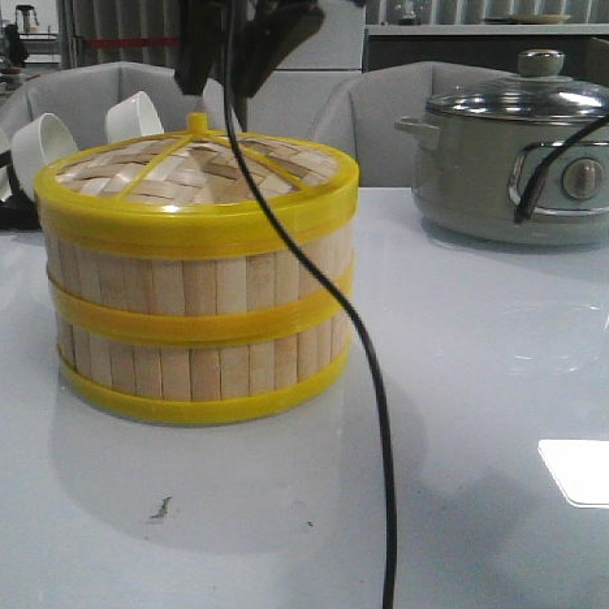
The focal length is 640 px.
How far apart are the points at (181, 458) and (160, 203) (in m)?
0.15
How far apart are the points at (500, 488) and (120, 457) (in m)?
0.21
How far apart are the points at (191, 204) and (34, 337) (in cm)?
22.9
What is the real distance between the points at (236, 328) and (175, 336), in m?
0.04
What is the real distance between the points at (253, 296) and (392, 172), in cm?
79.1
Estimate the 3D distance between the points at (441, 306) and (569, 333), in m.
0.10
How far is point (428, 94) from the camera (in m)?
1.11
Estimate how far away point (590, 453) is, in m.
0.38
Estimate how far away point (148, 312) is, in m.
0.37
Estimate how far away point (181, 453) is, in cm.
38.3
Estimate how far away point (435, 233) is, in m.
0.75
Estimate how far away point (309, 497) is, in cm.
34.8
